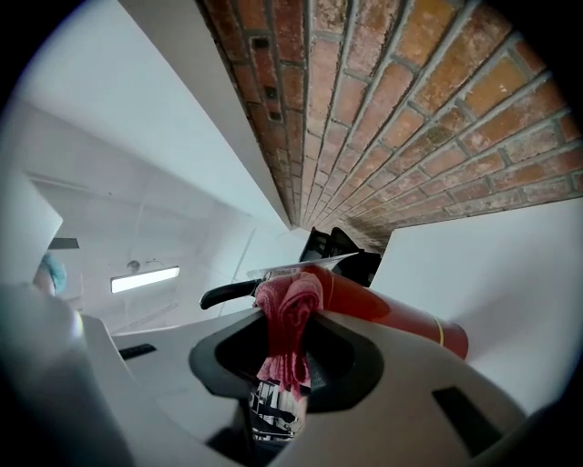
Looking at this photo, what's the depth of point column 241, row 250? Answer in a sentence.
Relative to the camera, point column 241, row 250 sits at a depth of 2.73 metres.
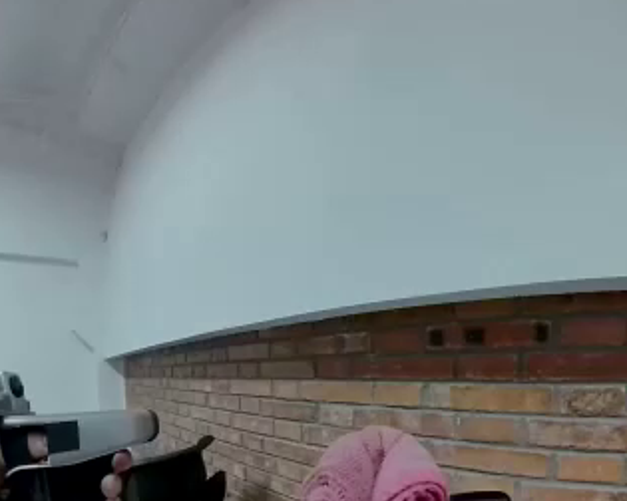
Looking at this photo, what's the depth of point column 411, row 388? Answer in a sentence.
Relative to the camera, point column 411, row 388 sits at a depth of 0.53 metres.
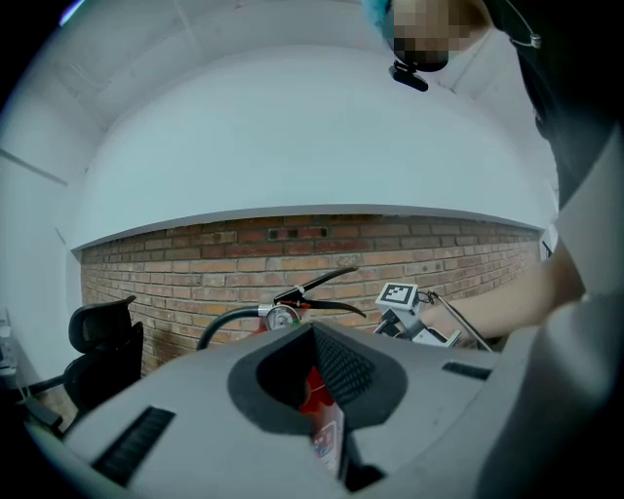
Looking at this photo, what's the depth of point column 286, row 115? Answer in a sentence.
Relative to the camera, point column 286, row 115 sits at a depth of 0.46 metres.
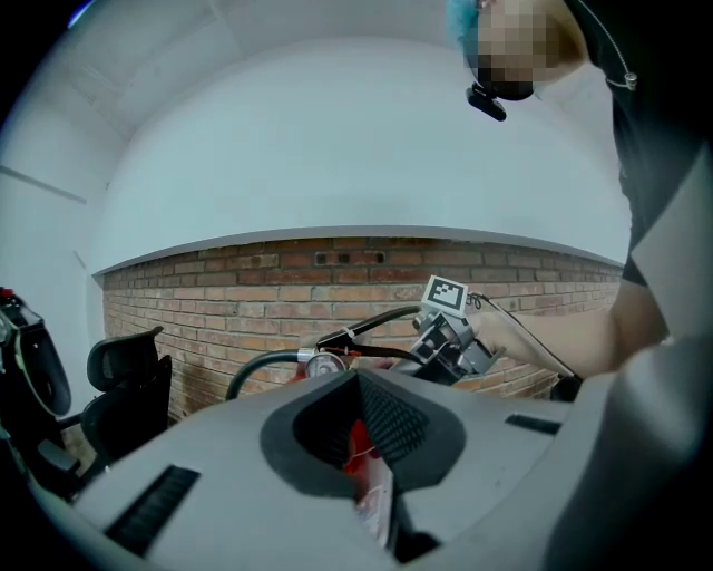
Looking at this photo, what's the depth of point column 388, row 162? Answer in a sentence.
Relative to the camera, point column 388, row 162 sits at a depth of 0.40 metres.
